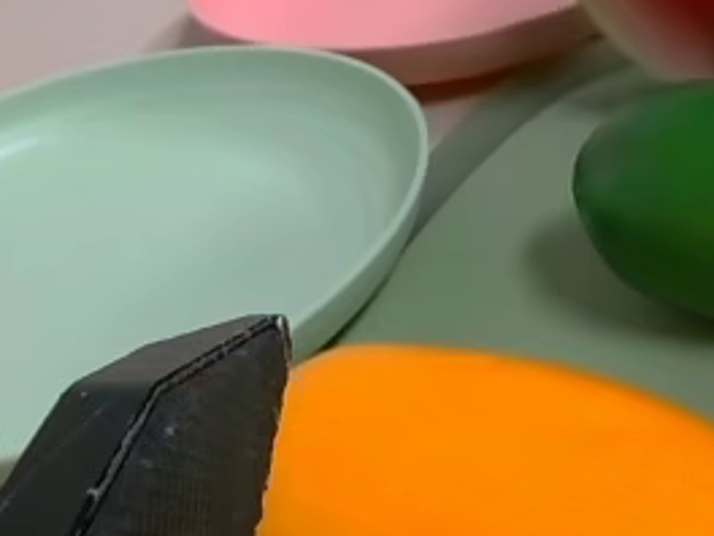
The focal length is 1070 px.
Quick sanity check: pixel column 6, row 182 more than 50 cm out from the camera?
No

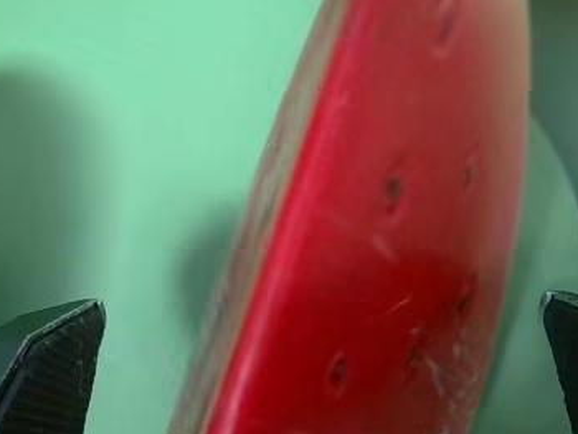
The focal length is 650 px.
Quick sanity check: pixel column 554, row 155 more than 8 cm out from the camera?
Yes

